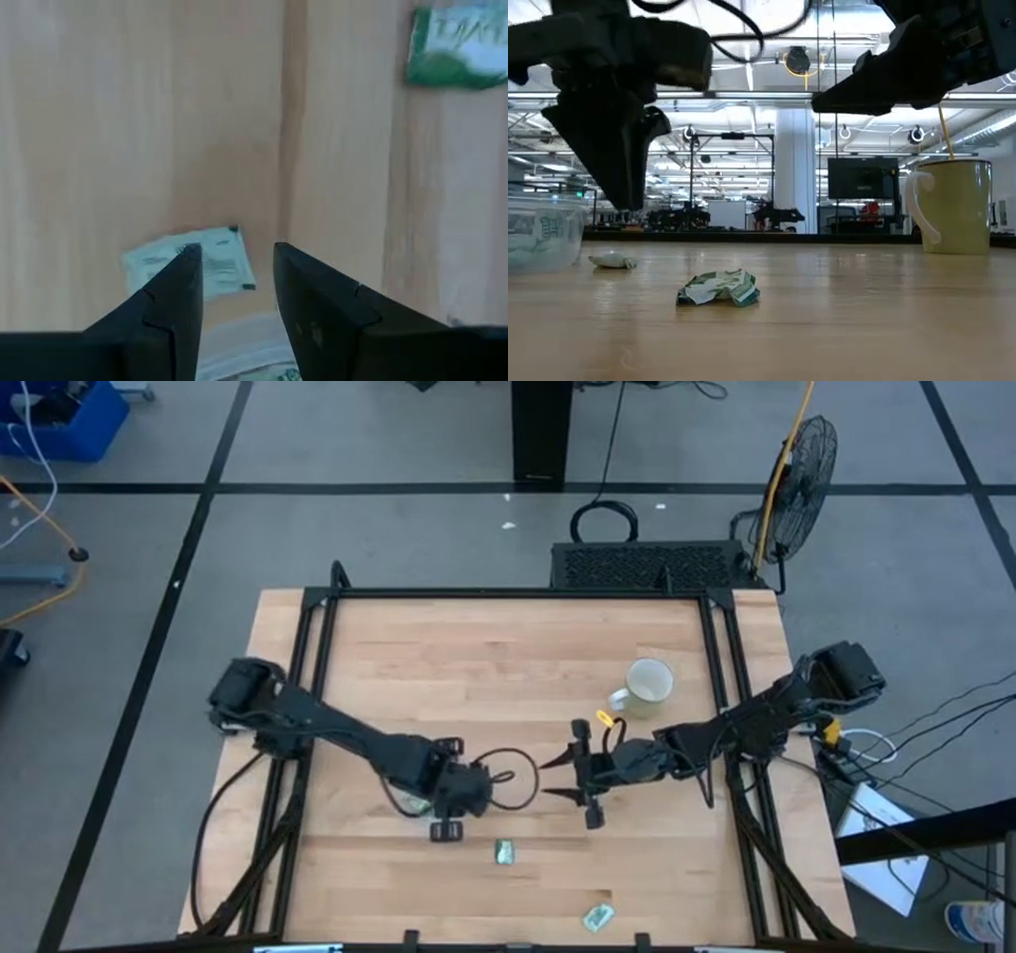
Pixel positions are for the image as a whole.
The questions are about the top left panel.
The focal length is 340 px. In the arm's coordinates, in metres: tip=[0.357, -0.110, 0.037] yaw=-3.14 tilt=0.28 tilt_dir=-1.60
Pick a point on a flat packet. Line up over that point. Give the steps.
Flat packet: pixel (225, 261)
Spot straight below the gripper: (227, 233)
Error right in the picture: about -0.001 m
Error up in the picture: about -0.012 m
Picture right, in the arm's axes = (cos(yaw), sin(yaw)) = (cos(-3.14), sin(-3.14)) = (-1.000, -0.002)
Picture up, in the arm's axes = (-sin(yaw), cos(yaw)) = (0.002, -1.000)
Move = error right * picture right + error up * picture up = -0.001 * (-1.000, -0.002) + (-0.012) * (0.002, -1.000) = (0.001, 0.012) m
New position = tip + move = (0.357, -0.110) + (0.001, 0.012) = (0.358, -0.098) m
Distance to move = sqrt(0.001^2 + 0.012^2) = 0.012 m
Lined up before the move (within 0.02 m)? 0.012 < 0.02, so yes
